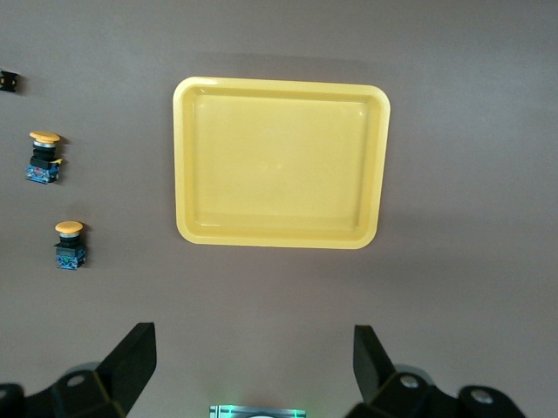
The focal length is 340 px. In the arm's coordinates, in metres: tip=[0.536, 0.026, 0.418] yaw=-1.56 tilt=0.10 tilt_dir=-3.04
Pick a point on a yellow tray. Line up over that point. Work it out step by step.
Yellow tray: at (280, 158)
Spot straight below the gripper: (270, 193)
Error right in the image: about 0.018 m
Error up in the image: about 0.058 m
Image right, in the arm's axes = (cos(yaw), sin(yaw)) = (cos(-1.56), sin(-1.56)) = (0.011, -1.000)
Image up, in the arm's axes = (-sin(yaw), cos(yaw)) = (1.000, 0.011)
Move = error right * image right + error up * image up = 0.018 * (0.011, -1.000) + 0.058 * (1.000, 0.011) = (0.058, -0.017) m
Goal = tip + move = (0.536, 0.026) + (0.058, -0.017) = (0.594, 0.009) m
Length of the move = sqrt(0.058^2 + (-0.017)^2) = 0.060 m
Lined up before moving (within 0.02 m)? 0.060 >= 0.02, so no
